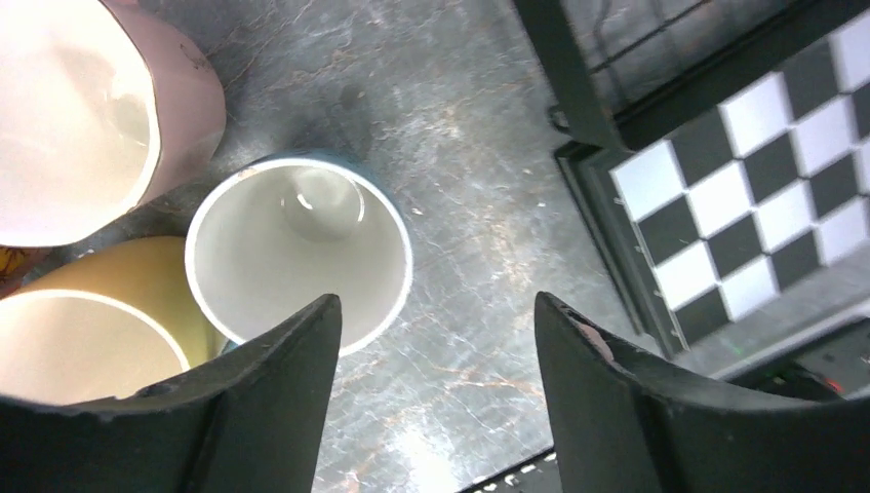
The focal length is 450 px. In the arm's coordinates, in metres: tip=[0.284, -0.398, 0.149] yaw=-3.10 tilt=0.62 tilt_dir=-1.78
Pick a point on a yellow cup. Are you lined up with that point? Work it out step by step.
Yellow cup: at (107, 329)
Spot straight below the gripper: (400, 220)
Error right in the picture ≈ -0.156 m
Error up in the picture ≈ -0.043 m
Picture right, in the arm's axes = (cos(yaw), sin(yaw)) = (cos(-3.10), sin(-3.10)) = (-0.999, -0.042)
Picture up, in the arm's axes = (-sin(yaw), cos(yaw)) = (0.042, -0.999)
Move = error right × picture right + error up × picture up = -0.156 × (-0.999, -0.042) + (-0.043) × (0.042, -0.999) = (0.154, 0.050) m
New position = tip + move = (0.284, -0.398) + (0.154, 0.050) = (0.438, -0.348) m
Length of the move = √(0.154² + 0.050²) = 0.162 m
Lined up (within 0.02 m)? 0.162 ≥ 0.02, so no
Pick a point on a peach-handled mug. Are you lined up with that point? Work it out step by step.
Peach-handled mug: at (113, 113)
Spot straight below the gripper: (400, 220)
Error right in the picture ≈ -0.143 m
Error up in the picture ≈ 0.064 m
Picture right, in the arm's axes = (cos(yaw), sin(yaw)) = (cos(-3.10), sin(-3.10)) = (-0.999, -0.042)
Picture up, in the arm's axes = (-sin(yaw), cos(yaw)) = (0.042, -0.999)
Move = error right × picture right + error up × picture up = -0.143 × (-0.999, -0.042) + 0.064 × (0.042, -0.999) = (0.146, -0.058) m
New position = tip + move = (0.284, -0.398) + (0.146, -0.058) = (0.430, -0.456) m
Length of the move = √(0.146² + (-0.058)²) = 0.157 m
Lined up (within 0.02 m)? 0.157 ≥ 0.02, so no
